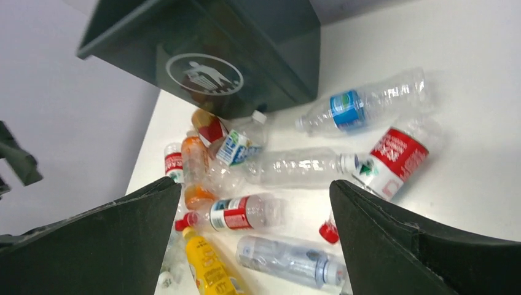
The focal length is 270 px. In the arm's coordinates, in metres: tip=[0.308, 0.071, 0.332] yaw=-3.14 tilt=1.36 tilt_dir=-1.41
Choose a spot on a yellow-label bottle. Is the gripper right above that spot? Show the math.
Yellow-label bottle: at (215, 283)
Going straight down, the gripper lands at: (384, 235)
Error right in the image ≈ -0.271 m
Error up in the image ≈ -0.070 m
Image right, in the arm's axes = (cos(yaw), sin(yaw)) = (cos(-3.14), sin(-3.14)) = (-1.000, -0.002)
Image up, in the arm's axes = (-sin(yaw), cos(yaw)) = (0.002, -1.000)
Move = error right * image right + error up * image up = -0.271 * (-1.000, -0.002) + (-0.070) * (0.002, -1.000) = (0.271, 0.071) m
New position = tip + move = (0.308, 0.071) + (0.271, 0.071) = (0.579, 0.142) m
Distance to move = sqrt(0.271^2 + 0.071^2) = 0.280 m
Lined up (within 0.02 m)? 0.280 >= 0.02, so no
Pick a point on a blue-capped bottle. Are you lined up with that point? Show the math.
Blue-capped bottle: at (370, 104)
Going straight down, the gripper lands at: (384, 235)
Error right in the image ≈ 0.023 m (measured parallel to the ground, though from here the point appears left of the landing spot)
Error up in the image ≈ 0.195 m
Image right, in the arm's axes = (cos(yaw), sin(yaw)) = (cos(-3.14), sin(-3.14)) = (-1.000, -0.002)
Image up, in the arm's axes = (-sin(yaw), cos(yaw)) = (0.002, -1.000)
Move = error right * image right + error up * image up = 0.023 * (-1.000, -0.002) + 0.195 * (0.002, -1.000) = (-0.023, -0.195) m
New position = tip + move = (0.308, 0.071) + (-0.023, -0.195) = (0.285, -0.124) m
Distance to move = sqrt((-0.023)^2 + (-0.195)^2) = 0.196 m
Lined up (within 0.02 m)? 0.196 >= 0.02, so no
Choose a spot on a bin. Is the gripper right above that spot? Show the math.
Bin: at (227, 52)
Going straight down, the gripper lands at: (384, 235)
Error right in the image ≈ -0.128 m
Error up in the image ≈ 0.245 m
Image right, in the arm's axes = (cos(yaw), sin(yaw)) = (cos(-3.14), sin(-3.14)) = (-1.000, -0.002)
Image up, in the arm's axes = (-sin(yaw), cos(yaw)) = (0.002, -1.000)
Move = error right * image right + error up * image up = -0.128 * (-1.000, -0.002) + 0.245 * (0.002, -1.000) = (0.128, -0.245) m
New position = tip + move = (0.308, 0.071) + (0.128, -0.245) = (0.436, -0.174) m
Distance to move = sqrt(0.128^2 + (-0.245)^2) = 0.276 m
Lined up (within 0.02 m)? 0.276 >= 0.02, so no
